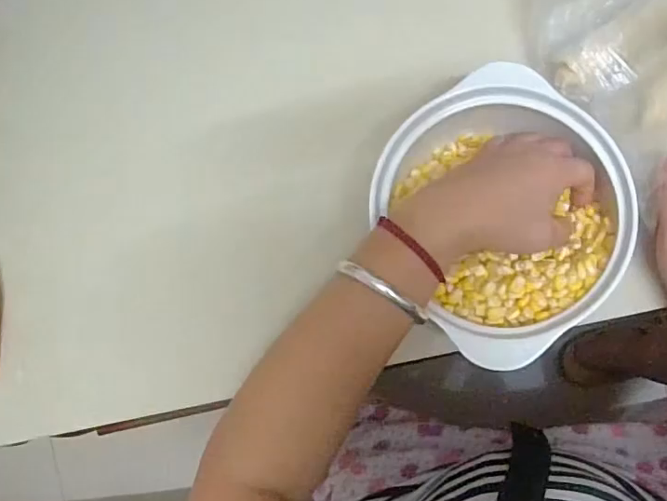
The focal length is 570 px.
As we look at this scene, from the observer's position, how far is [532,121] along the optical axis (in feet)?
1.34

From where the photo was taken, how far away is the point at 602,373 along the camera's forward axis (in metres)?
0.81

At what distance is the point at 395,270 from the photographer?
33.8 cm

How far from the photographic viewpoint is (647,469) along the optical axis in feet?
1.38

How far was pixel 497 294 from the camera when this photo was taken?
356 mm

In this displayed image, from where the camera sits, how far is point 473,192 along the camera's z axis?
0.33 metres

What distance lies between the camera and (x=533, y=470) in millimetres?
354

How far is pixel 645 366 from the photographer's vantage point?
788mm
